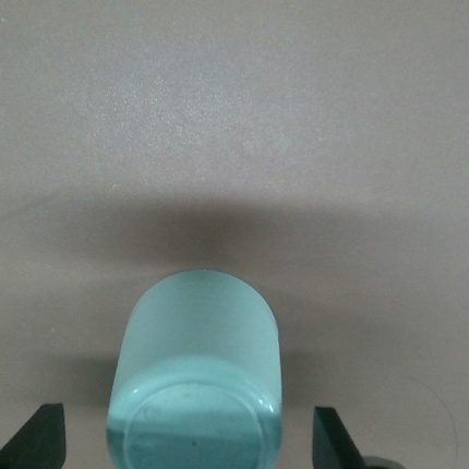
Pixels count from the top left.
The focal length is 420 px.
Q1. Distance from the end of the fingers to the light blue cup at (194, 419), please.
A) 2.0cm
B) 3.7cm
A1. B

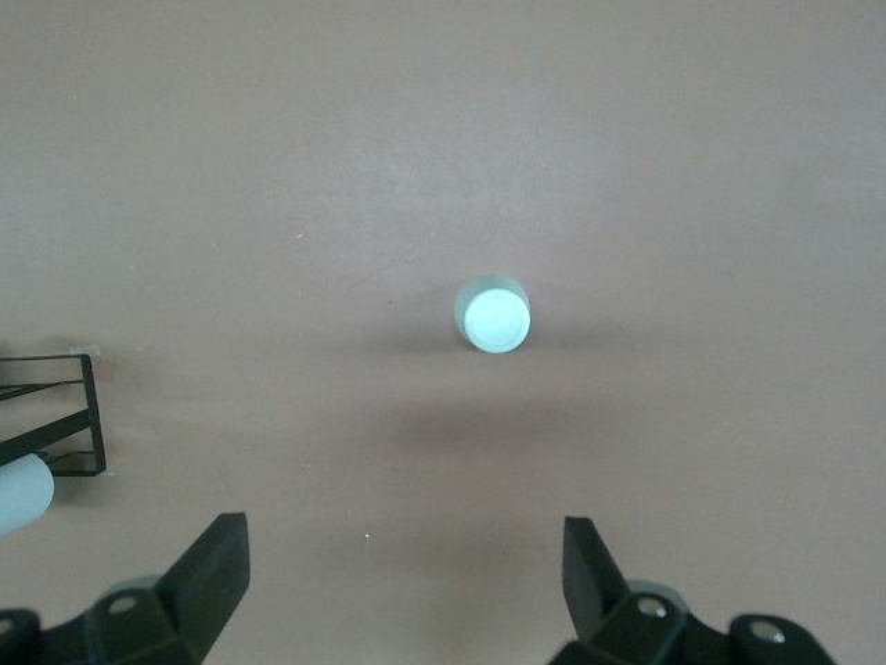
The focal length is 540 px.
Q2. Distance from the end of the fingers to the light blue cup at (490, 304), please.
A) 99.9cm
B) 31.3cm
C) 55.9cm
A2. B

